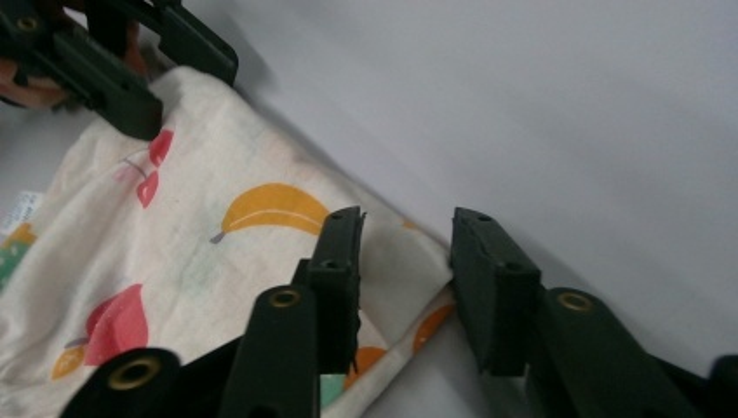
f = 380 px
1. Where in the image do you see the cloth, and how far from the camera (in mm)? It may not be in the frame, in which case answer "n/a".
(401, 253), 102 millimeters
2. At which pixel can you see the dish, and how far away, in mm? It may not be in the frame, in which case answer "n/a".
n/a
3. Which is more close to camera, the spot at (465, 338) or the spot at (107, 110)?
The spot at (465, 338).
